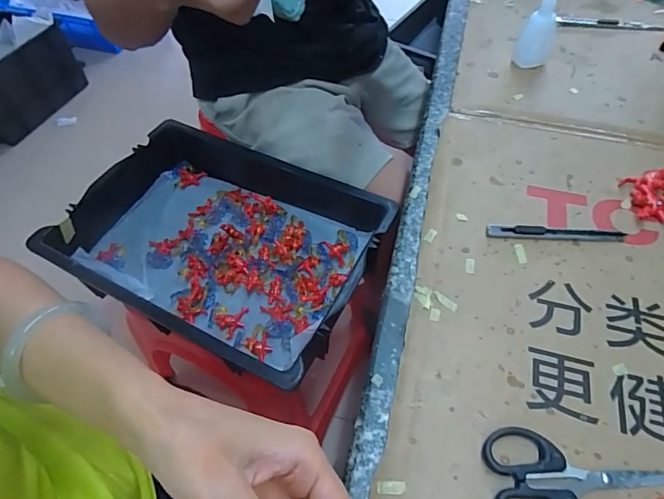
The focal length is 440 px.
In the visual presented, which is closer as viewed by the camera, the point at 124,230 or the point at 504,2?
the point at 504,2

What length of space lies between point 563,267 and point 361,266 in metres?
0.254

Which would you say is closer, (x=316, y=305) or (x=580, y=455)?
(x=580, y=455)

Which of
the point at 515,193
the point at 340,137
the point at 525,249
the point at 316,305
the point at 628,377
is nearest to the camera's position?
the point at 628,377

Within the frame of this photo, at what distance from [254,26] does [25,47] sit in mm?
1666

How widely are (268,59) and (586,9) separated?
49.1 cm

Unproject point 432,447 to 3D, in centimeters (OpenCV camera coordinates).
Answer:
(7.0, 13.8, 30.4)

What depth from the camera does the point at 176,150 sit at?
2.480 ft

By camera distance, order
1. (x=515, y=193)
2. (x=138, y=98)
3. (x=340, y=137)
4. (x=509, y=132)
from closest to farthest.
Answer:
(x=515, y=193) → (x=509, y=132) → (x=340, y=137) → (x=138, y=98)

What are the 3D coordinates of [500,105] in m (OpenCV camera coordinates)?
(0.199, -0.169, 0.515)

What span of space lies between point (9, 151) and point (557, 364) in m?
2.024

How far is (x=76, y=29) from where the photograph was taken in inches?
83.55

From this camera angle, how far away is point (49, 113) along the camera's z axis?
1798 mm

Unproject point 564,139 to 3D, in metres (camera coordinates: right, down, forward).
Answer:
(0.257, -0.122, 0.482)

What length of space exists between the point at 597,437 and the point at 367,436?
162mm

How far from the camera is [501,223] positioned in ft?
1.351

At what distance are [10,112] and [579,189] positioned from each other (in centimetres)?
204.9

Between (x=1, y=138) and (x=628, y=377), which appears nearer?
(x=628, y=377)

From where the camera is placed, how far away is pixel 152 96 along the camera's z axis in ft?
6.307

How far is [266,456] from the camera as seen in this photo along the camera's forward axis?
207 mm

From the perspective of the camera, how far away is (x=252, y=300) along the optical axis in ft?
2.132

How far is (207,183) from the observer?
791 millimetres

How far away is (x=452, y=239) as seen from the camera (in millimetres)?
409
